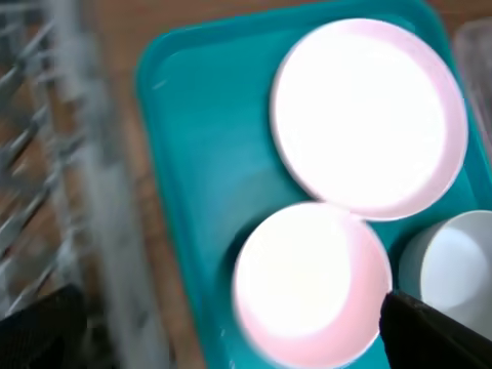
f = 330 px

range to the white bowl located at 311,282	284 mm
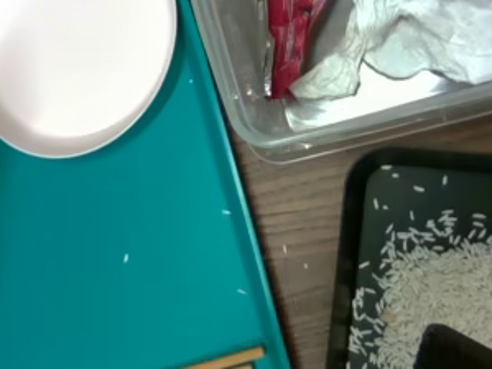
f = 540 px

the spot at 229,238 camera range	368 mm
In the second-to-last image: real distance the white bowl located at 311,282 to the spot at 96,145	210 mm
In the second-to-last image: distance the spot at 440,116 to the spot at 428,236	120 mm
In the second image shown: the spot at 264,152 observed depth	361 mm
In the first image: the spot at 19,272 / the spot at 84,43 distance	188 mm
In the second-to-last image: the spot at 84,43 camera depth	272 mm
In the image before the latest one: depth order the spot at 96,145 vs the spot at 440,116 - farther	the spot at 440,116
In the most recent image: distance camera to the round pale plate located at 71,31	393 mm
